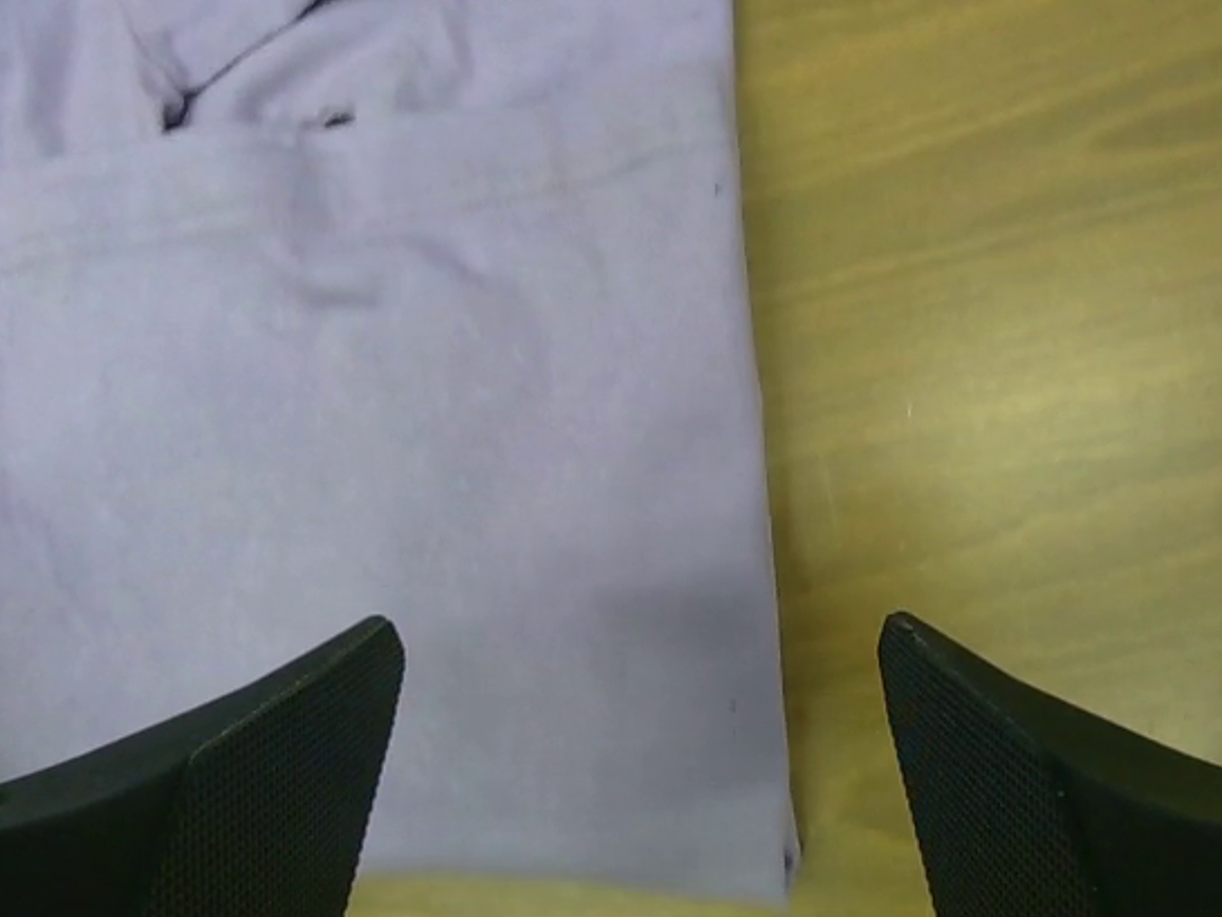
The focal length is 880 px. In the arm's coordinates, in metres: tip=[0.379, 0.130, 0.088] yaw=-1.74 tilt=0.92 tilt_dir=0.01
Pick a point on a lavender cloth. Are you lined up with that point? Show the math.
Lavender cloth: pixel (292, 380)
Spot straight below the gripper: (704, 610)
Gap right in the picture ≈ -0.111 m
Gap up in the picture ≈ 0.061 m
Picture right, in the arm's axes = (cos(yaw), sin(yaw)) = (cos(-1.74), sin(-1.74)) = (-0.168, -0.986)
Picture up, in the arm's axes = (-sin(yaw), cos(yaw)) = (0.986, -0.168)
Move = gap right × picture right + gap up × picture up = -0.111 × (-0.168, -0.986) + 0.061 × (0.986, -0.168) = (0.079, 0.099) m
Goal = tip + move = (0.379, 0.130) + (0.079, 0.099) = (0.458, 0.229) m
Distance to move = √(0.079² + 0.099²) = 0.127 m
Lined up (within 0.02 m)? 0.127 ≥ 0.02, so no
